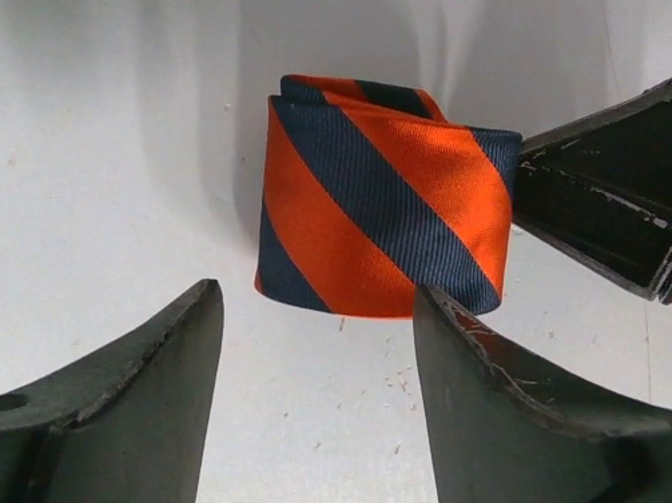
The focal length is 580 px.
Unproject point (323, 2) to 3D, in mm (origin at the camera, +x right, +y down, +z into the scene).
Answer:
(-5, -94, 211)

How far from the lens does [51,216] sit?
0.636ft

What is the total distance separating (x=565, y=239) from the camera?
203 mm

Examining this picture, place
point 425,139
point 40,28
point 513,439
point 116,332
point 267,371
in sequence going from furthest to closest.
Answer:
point 267,371 > point 116,332 > point 40,28 > point 425,139 > point 513,439

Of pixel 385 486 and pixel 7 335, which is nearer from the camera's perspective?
pixel 7 335

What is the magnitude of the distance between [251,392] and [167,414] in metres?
0.13

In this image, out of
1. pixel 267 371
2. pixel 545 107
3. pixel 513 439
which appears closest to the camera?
pixel 513 439

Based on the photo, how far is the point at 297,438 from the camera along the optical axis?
23.5cm

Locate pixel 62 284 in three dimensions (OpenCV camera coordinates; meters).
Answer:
(-0.096, 0.012, 0.198)

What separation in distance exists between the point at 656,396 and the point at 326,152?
0.23 m

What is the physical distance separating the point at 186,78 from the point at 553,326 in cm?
19.2

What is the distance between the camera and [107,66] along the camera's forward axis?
192mm

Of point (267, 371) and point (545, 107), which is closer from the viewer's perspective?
point (267, 371)

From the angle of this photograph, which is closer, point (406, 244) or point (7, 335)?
point (406, 244)

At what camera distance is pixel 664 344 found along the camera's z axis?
0.945ft

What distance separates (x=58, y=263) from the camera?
19.7 centimetres

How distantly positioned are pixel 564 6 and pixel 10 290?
246 millimetres

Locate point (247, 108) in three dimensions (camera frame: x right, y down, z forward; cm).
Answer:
(-3.3, -5.3, 20.9)

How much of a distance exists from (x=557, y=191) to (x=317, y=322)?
0.10 meters

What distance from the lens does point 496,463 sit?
0.08 m

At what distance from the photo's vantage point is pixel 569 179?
0.651ft

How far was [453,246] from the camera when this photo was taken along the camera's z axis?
17.1 centimetres
